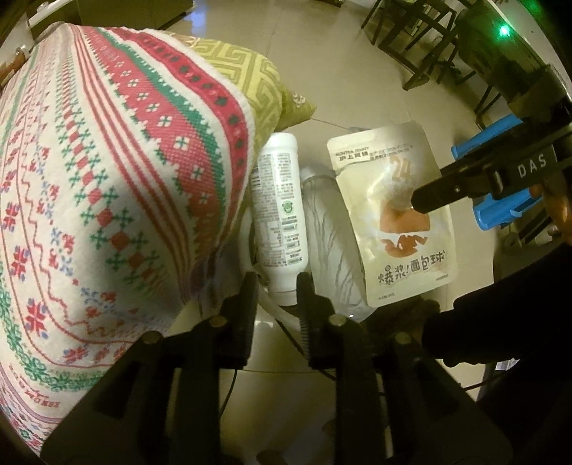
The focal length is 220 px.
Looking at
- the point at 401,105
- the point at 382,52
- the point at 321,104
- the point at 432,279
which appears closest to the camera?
the point at 432,279

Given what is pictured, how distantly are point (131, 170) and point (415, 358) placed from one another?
122 millimetres

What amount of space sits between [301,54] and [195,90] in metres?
0.854

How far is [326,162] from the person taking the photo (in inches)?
19.16

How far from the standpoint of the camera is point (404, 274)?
0.553 feet

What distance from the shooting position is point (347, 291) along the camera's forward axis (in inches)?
7.46

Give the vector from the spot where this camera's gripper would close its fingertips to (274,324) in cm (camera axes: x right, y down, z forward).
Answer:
(-0.3, 14.1, 22.7)

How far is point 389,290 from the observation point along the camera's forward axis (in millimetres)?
171

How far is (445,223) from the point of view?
157 mm

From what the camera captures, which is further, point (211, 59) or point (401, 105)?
point (401, 105)

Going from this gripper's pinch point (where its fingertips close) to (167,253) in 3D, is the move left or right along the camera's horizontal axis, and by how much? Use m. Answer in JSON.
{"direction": "left", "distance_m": 0.048}

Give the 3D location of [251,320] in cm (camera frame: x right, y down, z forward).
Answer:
(-1.0, 4.0, 8.5)

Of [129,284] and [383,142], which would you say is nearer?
[129,284]

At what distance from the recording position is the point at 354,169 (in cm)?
18.5

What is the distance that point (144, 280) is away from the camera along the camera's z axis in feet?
0.270

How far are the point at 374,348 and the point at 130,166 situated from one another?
11.4 cm

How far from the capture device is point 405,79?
2.645 feet

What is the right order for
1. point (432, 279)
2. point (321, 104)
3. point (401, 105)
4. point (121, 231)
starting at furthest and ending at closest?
point (401, 105) > point (321, 104) > point (432, 279) > point (121, 231)

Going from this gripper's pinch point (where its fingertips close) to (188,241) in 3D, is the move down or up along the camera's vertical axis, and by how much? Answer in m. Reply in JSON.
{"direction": "up", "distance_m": 0.027}

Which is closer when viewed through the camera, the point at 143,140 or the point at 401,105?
the point at 143,140

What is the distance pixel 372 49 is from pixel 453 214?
3.495ft

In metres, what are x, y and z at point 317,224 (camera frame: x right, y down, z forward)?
(0.040, 0.000, 0.211)

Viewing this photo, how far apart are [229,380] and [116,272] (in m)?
0.353

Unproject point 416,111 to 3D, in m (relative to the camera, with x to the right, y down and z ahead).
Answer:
(0.590, -0.478, 0.697)

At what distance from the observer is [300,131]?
1.662ft

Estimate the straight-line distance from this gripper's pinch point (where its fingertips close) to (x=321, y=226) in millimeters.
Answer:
95

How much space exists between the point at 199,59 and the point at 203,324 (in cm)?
13.0
